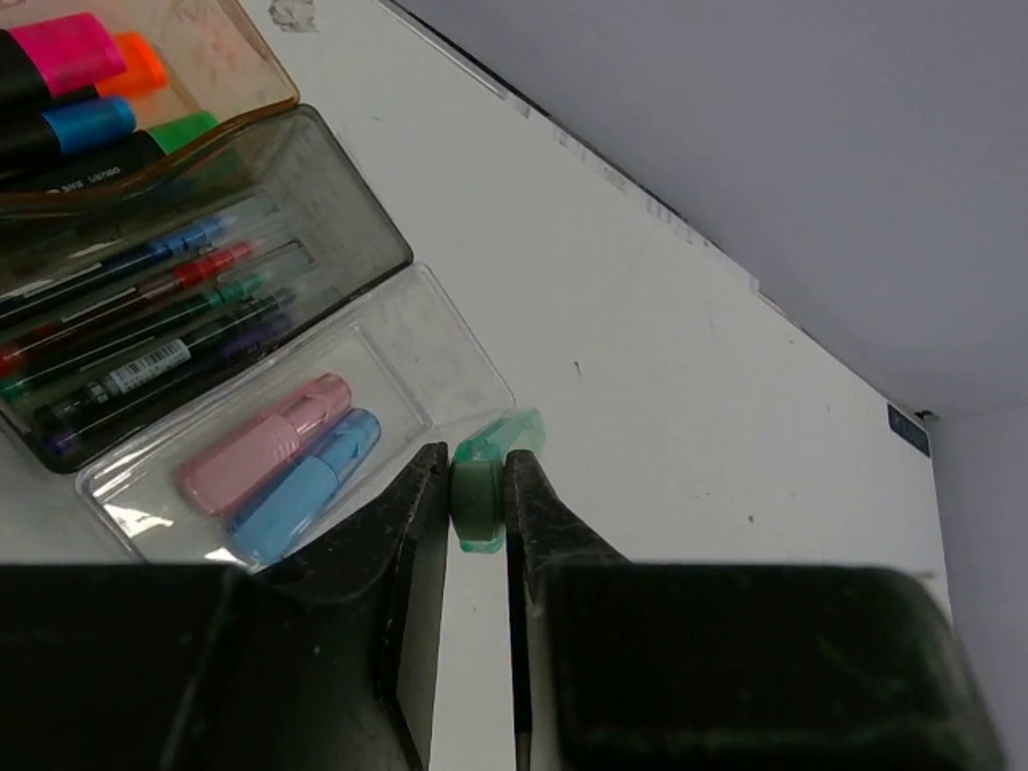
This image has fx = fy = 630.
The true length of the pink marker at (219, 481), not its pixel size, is 8.5 cm.
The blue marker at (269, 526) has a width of 2.2 cm.
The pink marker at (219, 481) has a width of 2.4 cm.
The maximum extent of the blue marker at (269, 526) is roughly 8.5 cm.
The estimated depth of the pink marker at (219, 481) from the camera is 25.5 cm.
